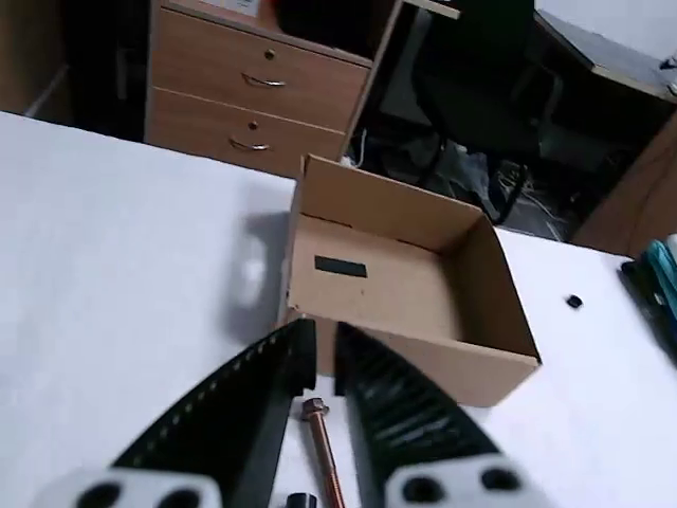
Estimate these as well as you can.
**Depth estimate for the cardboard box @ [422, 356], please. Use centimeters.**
33cm

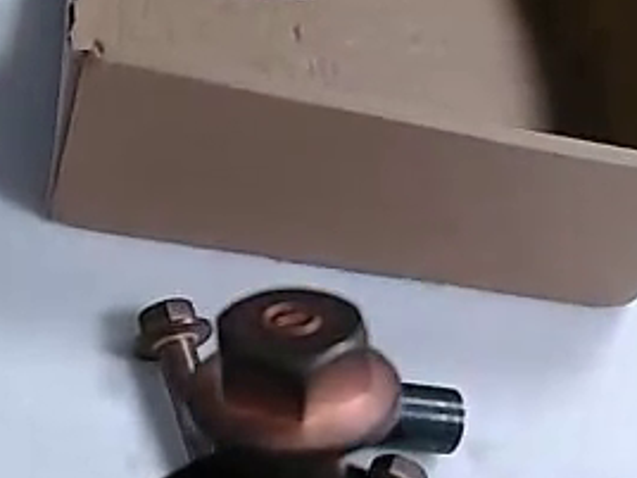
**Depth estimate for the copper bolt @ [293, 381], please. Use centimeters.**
10cm

